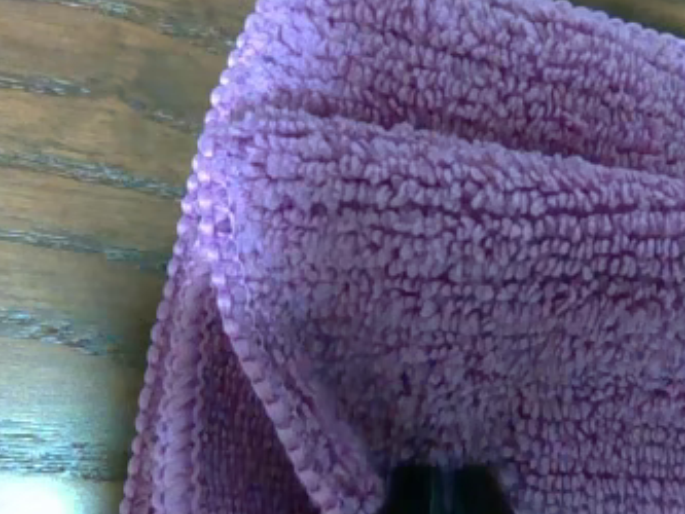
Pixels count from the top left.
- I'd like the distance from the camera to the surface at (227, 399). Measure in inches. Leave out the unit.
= 3.5
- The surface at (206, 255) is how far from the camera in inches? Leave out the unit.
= 3.4
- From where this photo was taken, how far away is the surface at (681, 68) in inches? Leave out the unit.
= 3.7
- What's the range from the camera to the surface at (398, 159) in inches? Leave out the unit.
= 3.4
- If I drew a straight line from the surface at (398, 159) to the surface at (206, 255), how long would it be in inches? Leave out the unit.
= 1.1
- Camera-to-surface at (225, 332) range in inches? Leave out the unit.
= 3.4
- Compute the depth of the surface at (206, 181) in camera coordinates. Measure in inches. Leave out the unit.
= 3.4
